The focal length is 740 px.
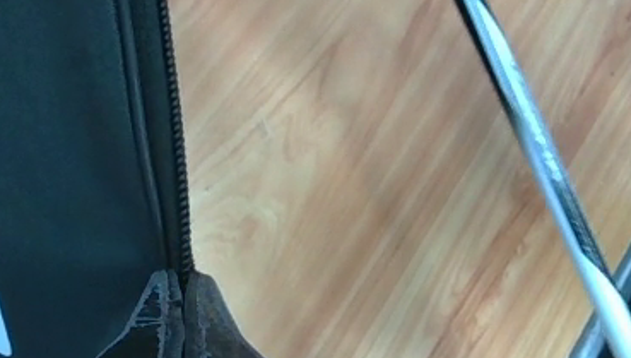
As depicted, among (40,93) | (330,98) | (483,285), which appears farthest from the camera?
(483,285)

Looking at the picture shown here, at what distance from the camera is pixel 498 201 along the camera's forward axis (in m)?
0.346

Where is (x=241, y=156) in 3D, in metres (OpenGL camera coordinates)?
(-0.028, 0.008, -0.275)

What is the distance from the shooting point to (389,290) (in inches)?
12.21

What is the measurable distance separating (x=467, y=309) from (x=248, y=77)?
0.142 metres

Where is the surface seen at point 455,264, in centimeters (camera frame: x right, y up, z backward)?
(5.8, -3.7, -33.1)

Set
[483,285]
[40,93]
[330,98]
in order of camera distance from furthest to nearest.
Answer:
[483,285] → [330,98] → [40,93]

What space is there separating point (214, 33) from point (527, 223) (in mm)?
173

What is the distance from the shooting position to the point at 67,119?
20.8cm

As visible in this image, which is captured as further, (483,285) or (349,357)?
(483,285)

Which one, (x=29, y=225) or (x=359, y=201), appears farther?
(x=359, y=201)

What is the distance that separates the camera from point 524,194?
355 mm

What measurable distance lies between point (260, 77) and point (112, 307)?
0.360ft

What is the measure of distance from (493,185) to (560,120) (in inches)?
2.04

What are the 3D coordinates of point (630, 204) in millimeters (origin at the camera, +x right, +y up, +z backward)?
(152, -13, -394)

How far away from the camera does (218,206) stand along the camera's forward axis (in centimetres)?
26.8

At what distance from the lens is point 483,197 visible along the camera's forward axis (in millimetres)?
340

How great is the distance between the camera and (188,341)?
0.104 meters

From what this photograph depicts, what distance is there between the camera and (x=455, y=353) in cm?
32.9

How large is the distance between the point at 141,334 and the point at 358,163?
205mm

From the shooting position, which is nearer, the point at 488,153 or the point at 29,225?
the point at 29,225

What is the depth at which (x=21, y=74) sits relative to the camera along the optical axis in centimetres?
20.6

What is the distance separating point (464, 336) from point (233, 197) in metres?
0.127
